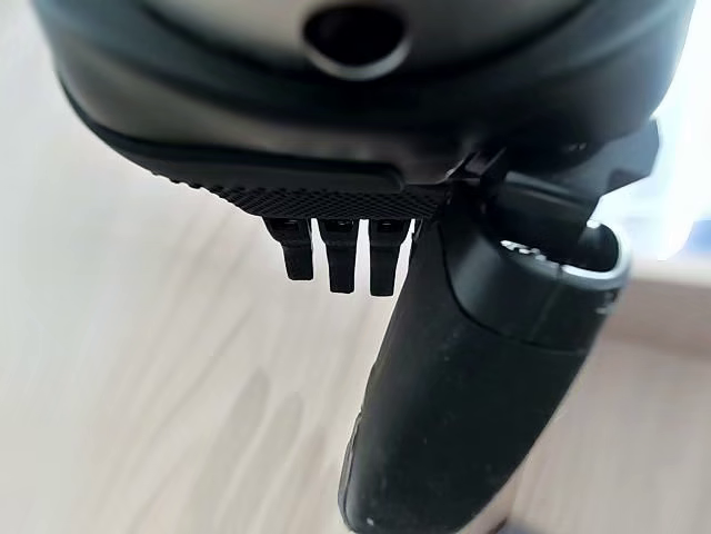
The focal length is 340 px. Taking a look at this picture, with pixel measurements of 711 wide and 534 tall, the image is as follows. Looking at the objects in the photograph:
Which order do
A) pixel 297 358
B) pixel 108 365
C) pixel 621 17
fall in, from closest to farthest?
1. pixel 621 17
2. pixel 108 365
3. pixel 297 358

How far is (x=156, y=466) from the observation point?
0.583 ft

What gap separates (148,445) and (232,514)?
2.68 inches

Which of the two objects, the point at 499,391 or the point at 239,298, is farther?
the point at 239,298

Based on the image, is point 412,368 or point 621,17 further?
point 412,368

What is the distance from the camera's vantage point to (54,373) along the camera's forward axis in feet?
0.501

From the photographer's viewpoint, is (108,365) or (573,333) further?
(108,365)

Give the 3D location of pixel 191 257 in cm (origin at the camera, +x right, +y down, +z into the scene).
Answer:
(-9.4, -1.1, 17.6)

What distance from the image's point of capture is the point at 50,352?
0.151 metres

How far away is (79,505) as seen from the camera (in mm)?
161

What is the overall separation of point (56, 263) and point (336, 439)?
184 millimetres

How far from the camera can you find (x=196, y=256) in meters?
0.177

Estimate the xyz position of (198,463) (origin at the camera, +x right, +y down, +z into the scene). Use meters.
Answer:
(-0.097, 0.102, 0.188)

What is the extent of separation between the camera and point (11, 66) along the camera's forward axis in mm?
138

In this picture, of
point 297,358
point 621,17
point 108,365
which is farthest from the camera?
point 297,358

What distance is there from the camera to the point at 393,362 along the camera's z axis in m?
0.074

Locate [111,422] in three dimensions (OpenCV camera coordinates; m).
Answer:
(-0.128, 0.070, 0.166)

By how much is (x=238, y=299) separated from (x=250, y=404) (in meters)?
0.063

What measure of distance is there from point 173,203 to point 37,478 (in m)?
0.141

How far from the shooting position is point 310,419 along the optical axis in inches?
8.68

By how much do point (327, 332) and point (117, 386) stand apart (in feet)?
0.363

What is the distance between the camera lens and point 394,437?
7.5 cm

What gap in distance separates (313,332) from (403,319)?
15.2 cm
